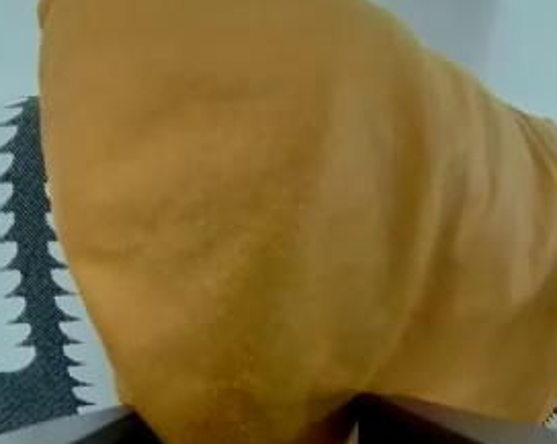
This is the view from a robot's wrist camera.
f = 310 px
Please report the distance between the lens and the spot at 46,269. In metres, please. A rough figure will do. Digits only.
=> 0.16
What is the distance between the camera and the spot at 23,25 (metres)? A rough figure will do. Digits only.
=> 0.16
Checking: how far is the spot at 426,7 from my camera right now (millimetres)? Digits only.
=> 277
